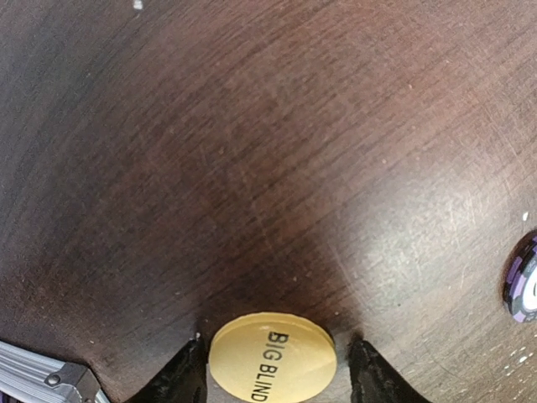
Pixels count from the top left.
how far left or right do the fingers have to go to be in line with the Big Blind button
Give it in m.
left 0.002 m
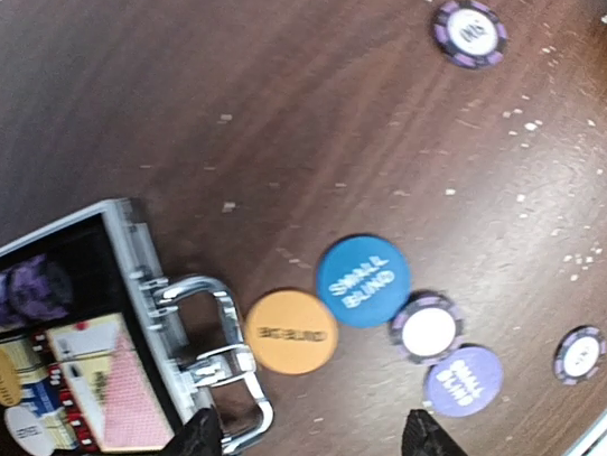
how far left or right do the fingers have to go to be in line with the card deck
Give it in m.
left 0.113 m
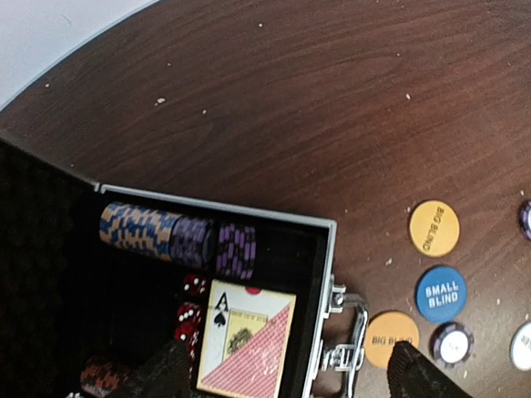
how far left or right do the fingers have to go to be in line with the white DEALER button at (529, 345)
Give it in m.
right 0.232 m
